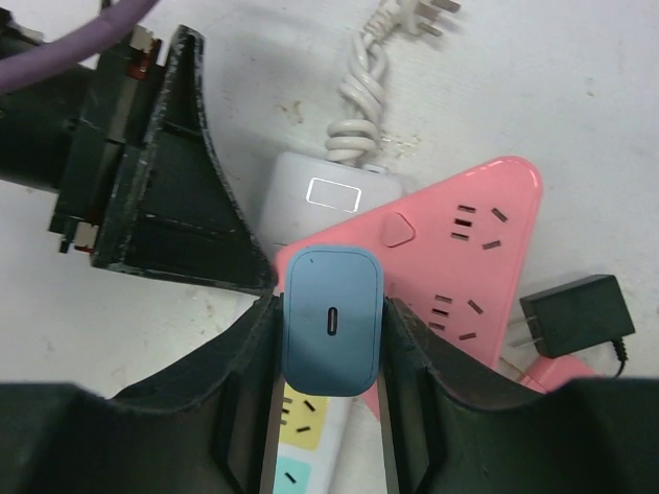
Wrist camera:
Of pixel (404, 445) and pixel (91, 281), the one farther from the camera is pixel (91, 281).
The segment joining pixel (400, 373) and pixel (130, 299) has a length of 25 cm.
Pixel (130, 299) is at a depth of 30 cm.
